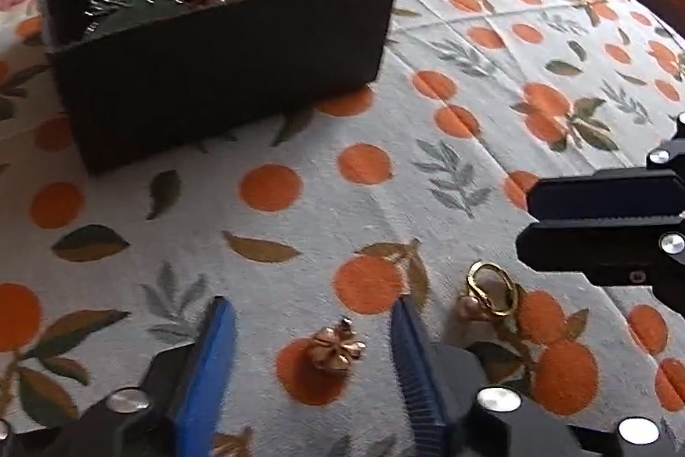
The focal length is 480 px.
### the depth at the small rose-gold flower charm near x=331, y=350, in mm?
The camera is 129 mm from the small rose-gold flower charm near x=331, y=350.

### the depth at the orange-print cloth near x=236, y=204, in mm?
The camera is 163 mm from the orange-print cloth near x=236, y=204.

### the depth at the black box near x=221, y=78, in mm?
The camera is 161 mm from the black box near x=221, y=78.

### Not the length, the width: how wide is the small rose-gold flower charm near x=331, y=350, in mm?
Best guess: 15 mm.

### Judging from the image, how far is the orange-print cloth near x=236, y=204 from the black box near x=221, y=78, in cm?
It's about 4.4 cm.

